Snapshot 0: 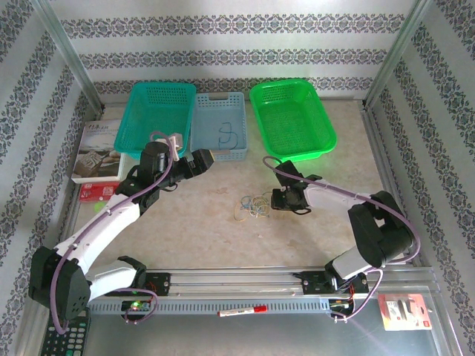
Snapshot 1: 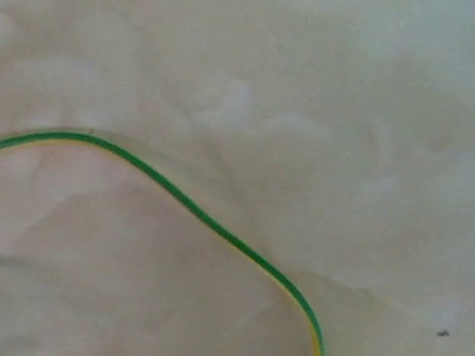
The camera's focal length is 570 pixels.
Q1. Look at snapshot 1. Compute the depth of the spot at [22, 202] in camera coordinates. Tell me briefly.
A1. That's 99 millimeters.

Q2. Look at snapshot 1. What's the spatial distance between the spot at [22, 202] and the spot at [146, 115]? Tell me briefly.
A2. Around 27 millimeters, point to point.

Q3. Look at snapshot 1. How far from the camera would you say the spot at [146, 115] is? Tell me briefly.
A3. Looks like 95 millimeters.

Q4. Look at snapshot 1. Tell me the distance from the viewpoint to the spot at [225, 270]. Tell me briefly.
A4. 94 millimeters or so.

